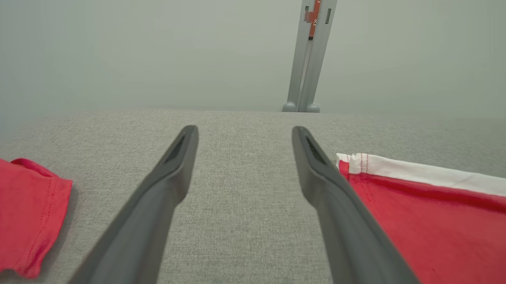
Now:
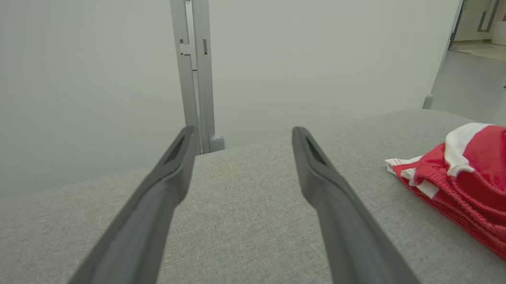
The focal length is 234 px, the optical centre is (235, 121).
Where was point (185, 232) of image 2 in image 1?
hidden
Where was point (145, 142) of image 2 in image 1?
[250, 98]
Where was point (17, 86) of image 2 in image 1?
[167, 30]
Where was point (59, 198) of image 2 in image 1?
[209, 118]
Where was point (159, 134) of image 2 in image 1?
[263, 93]
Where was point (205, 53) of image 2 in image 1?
[326, 22]
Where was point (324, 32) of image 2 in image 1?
[460, 18]
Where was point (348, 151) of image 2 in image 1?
[471, 141]
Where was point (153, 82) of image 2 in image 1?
[270, 45]
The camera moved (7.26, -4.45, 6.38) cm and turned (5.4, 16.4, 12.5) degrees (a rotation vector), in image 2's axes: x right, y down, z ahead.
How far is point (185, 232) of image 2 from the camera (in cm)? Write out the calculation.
Match in image 1: hidden, so can't triangulate
Depth ≈ 21.8 cm
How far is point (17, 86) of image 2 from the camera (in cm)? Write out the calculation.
Match in image 1: (167, 30)
Lens distortion: too large to triangulate
Depth ≈ 46.0 cm
